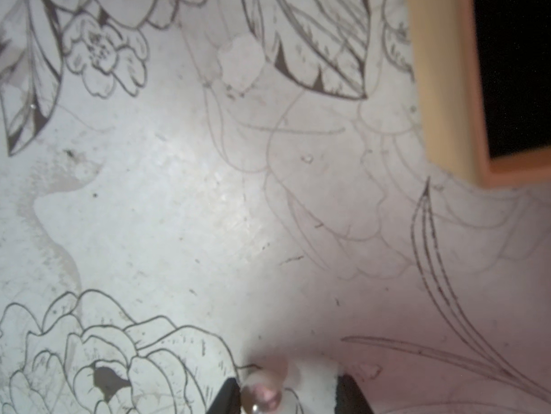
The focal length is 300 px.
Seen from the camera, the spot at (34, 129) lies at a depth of 3.8 in.
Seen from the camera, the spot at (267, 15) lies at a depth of 2.9 in.
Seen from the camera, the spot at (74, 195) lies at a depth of 3.9 in.
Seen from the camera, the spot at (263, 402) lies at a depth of 3.6 in.
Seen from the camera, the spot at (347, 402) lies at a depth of 3.1 in.
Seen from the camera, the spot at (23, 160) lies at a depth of 3.9 in.
